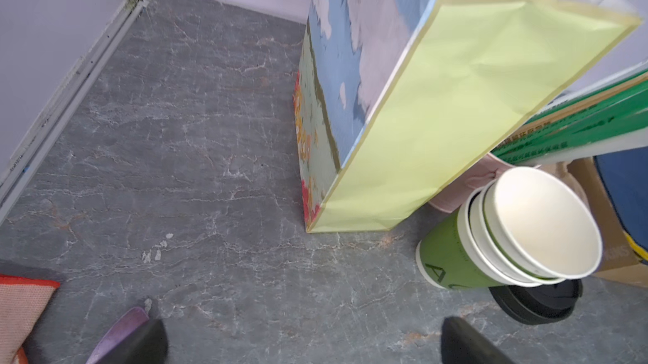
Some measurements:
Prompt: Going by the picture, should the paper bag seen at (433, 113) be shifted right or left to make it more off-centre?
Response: Right.

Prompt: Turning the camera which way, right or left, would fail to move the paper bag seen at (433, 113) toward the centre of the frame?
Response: Left.

